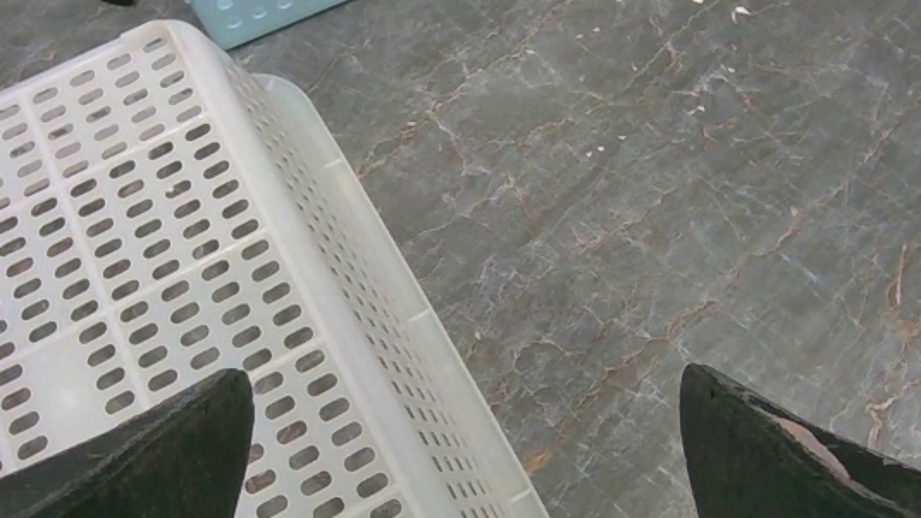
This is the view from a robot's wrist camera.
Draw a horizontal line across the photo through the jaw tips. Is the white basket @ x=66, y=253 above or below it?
Above.
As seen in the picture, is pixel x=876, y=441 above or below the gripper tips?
Below.
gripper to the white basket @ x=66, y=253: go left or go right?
Left.
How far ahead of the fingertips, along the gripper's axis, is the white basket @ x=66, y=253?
10.0 centimeters.
